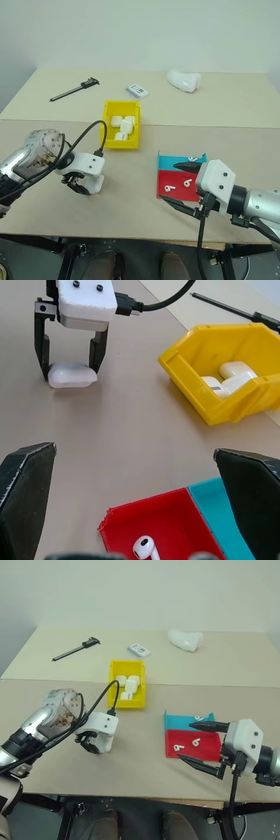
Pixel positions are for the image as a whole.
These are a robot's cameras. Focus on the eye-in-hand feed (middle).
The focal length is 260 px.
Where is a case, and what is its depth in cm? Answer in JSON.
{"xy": [72, 376], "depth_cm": 30.4}
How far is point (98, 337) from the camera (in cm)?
29.5
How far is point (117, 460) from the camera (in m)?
0.27
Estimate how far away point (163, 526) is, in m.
0.23
